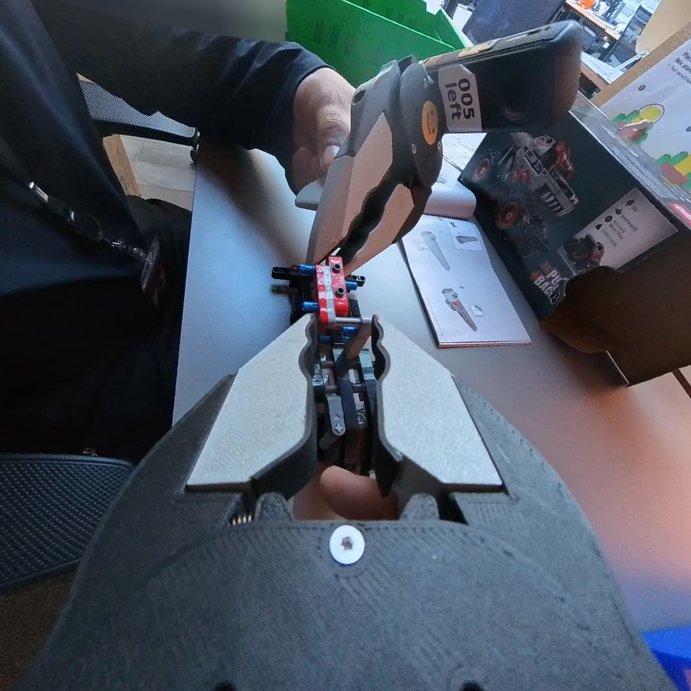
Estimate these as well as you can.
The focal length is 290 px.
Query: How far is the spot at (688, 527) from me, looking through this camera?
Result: 0.269 m
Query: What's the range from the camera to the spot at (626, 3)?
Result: 3.574 m
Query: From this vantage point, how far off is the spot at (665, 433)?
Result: 0.322 m
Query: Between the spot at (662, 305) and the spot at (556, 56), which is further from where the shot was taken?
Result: The spot at (662, 305)
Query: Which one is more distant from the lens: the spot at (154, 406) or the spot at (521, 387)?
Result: The spot at (154, 406)
